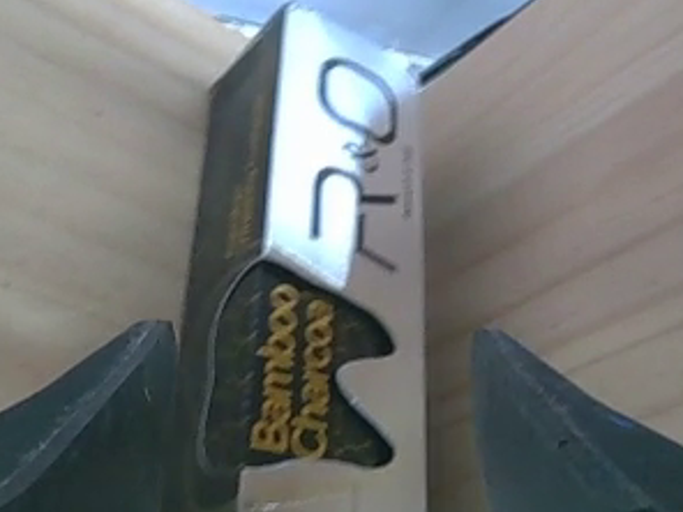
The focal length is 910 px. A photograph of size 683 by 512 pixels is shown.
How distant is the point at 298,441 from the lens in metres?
0.186

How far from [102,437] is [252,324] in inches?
3.49

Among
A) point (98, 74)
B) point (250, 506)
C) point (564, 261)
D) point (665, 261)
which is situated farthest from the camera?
point (98, 74)

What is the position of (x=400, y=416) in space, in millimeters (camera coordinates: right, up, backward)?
(13, -36, -204)

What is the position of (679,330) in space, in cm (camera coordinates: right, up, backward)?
(7.0, -1.5, -18.9)

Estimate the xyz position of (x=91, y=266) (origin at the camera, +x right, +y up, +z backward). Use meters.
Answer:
(-0.061, -0.002, -0.219)

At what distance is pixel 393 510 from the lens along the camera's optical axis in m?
0.192

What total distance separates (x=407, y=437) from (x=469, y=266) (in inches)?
2.61

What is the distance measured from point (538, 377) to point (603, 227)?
11.1 centimetres

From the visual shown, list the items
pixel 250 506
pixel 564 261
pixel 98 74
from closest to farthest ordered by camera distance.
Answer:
pixel 250 506, pixel 564 261, pixel 98 74

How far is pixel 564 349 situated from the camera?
0.214 m

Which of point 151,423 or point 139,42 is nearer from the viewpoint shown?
point 151,423

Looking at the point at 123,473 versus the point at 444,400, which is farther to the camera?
the point at 444,400

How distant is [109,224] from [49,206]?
16 millimetres

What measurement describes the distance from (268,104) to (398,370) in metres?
0.074

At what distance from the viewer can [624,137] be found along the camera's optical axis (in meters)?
0.222

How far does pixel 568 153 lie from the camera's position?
0.237 m

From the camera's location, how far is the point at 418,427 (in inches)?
8.14

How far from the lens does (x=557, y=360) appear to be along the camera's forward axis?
21.4 centimetres

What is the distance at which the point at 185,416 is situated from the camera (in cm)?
19.9

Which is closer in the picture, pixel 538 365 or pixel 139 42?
pixel 538 365

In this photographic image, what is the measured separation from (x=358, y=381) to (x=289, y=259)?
0.103 ft

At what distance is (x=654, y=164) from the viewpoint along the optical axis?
211 millimetres
